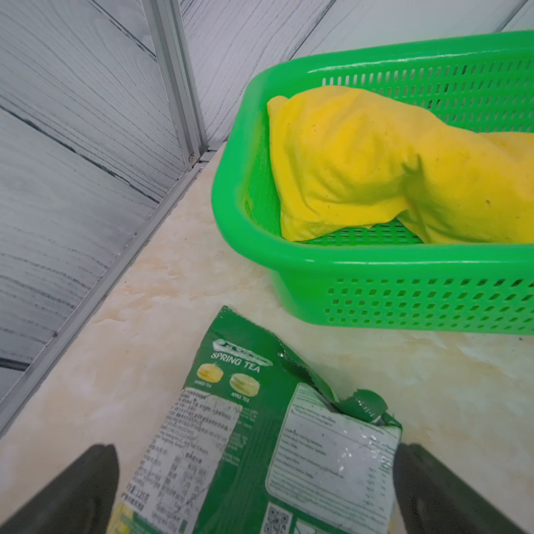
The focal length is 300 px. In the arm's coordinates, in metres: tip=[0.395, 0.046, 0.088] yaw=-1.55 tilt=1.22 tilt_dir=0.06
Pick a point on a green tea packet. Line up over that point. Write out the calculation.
Green tea packet: pixel (238, 417)
Where the gripper would land: (250, 479)
Gap right in the picture ≈ -0.005 m
Gap up in the picture ≈ 0.026 m
Picture right, in the arm's axes = (cos(yaw), sin(yaw)) = (cos(-1.55), sin(-1.55)) = (0.021, -1.000)
Picture up, in the arm's axes = (-sin(yaw), cos(yaw)) = (1.000, 0.021)
Move = gap right × picture right + gap up × picture up = -0.005 × (0.021, -1.000) + 0.026 × (1.000, 0.021) = (0.026, 0.006) m
New position = tip + move = (0.395, 0.046) + (0.026, 0.006) = (0.421, 0.052) m
Distance to move = √(0.026² + 0.006²) = 0.027 m
Lined up before moving (within 0.02 m)? 0.027 ≥ 0.02, so no
